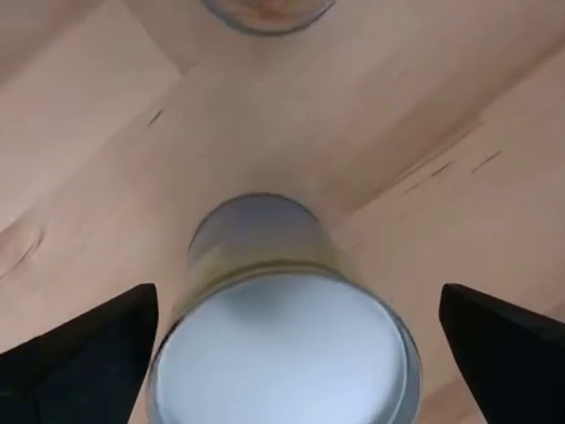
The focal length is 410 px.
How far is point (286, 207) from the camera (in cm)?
17.7
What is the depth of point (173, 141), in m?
0.172
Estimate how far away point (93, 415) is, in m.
0.074
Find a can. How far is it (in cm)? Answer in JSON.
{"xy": [285, 372], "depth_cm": 10.0}
